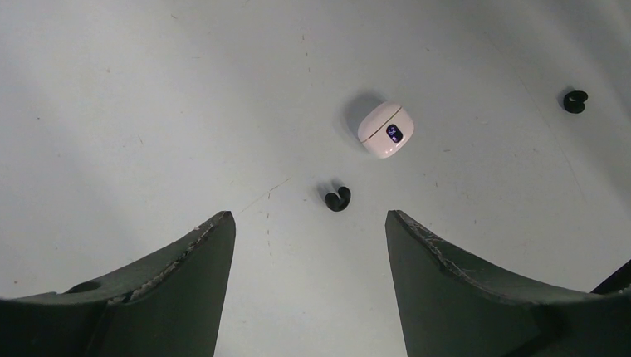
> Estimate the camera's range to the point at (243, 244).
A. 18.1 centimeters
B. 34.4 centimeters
B.
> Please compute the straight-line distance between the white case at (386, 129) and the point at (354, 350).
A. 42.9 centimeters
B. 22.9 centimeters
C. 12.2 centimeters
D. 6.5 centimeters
B.
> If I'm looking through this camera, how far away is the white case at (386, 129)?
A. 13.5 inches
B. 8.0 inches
A.
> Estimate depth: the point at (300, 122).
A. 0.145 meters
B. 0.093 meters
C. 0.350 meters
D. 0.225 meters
C.
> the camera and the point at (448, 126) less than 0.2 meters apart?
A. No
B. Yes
A.
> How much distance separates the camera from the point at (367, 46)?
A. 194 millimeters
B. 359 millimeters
B.
